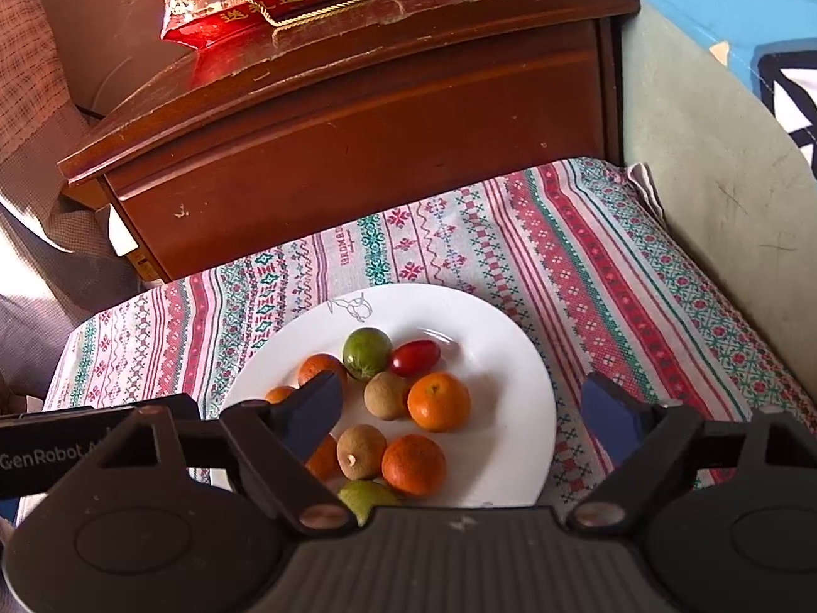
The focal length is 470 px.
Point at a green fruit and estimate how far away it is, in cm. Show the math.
Position in the image: (367, 346)
Endpoints: (360, 379), (372, 327)
Size in pixels = √((372 - 360)² + (379 - 327)²) = 53 px
True size ≈ 3.1 cm
Distance = focal length × true size / size in pixels = 470 × 3.1 / 53 = 27.5 cm
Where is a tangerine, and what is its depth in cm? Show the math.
Position in the image: (437, 397)
Endpoints: (406, 402), (470, 402)
Size in pixels = 470 - 406 = 64 px
True size ≈ 3.3 cm
Distance = focal length × true size / size in pixels = 470 × 3.3 / 64 = 24.2 cm
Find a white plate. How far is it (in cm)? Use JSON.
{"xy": [500, 454], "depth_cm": 21.9}
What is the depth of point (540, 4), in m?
0.28
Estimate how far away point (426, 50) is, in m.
0.30
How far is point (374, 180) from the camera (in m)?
0.37
